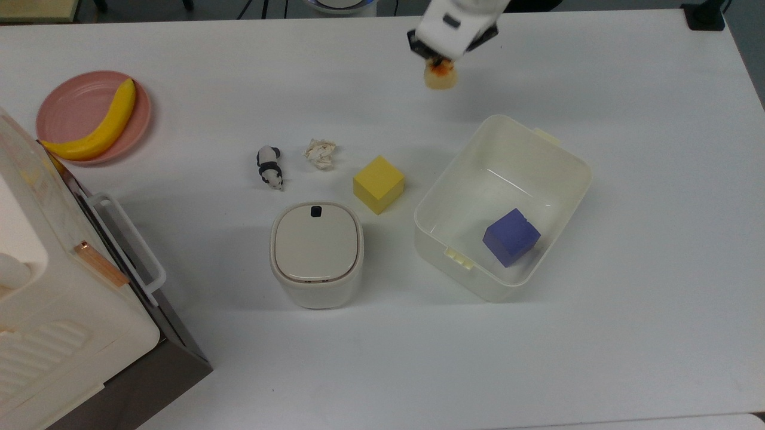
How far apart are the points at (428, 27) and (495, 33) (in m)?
0.174
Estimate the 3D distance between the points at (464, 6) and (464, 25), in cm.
2.1
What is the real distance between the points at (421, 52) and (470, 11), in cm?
15.9
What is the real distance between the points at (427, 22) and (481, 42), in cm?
18.2
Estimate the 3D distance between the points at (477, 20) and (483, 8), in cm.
1.4
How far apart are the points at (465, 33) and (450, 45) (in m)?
0.021
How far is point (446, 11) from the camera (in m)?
0.611
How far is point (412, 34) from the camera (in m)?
0.733
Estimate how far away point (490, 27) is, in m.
0.744
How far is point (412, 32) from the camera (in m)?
0.733
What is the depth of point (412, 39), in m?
0.733
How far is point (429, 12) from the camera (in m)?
0.612
